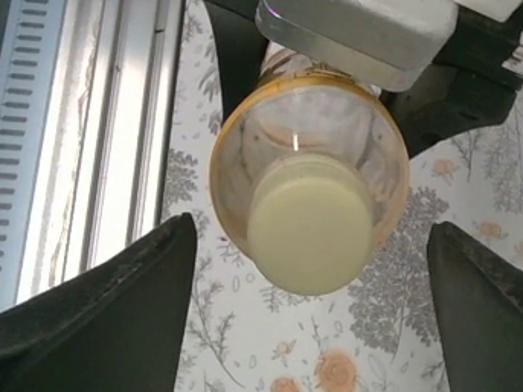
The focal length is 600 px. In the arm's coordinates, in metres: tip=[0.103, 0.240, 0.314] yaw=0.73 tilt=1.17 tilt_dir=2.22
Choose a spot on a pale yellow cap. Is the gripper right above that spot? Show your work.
Pale yellow cap: at (310, 229)
Going straight down, the gripper lands at: (310, 233)
Offset right in the image: about -0.001 m
Offset up in the image: about 0.000 m
Image right, in the arm's axes = (cos(yaw), sin(yaw)) = (cos(0.73), sin(0.73)) = (0.745, 0.667)
Image up, in the arm's axes = (-sin(yaw), cos(yaw)) = (-0.667, 0.745)
Move = offset right * image right + offset up * image up = -0.001 * (0.745, 0.667) + 0.000 * (-0.667, 0.745) = (-0.001, -0.001) m
Target = tip + move = (0.103, 0.240) + (-0.001, -0.001) = (0.102, 0.239) m
Distance to move = sqrt((-0.001)^2 + (-0.001)^2) = 0.001 m
Lined up (within 0.02 m)? 0.001 < 0.02, so yes
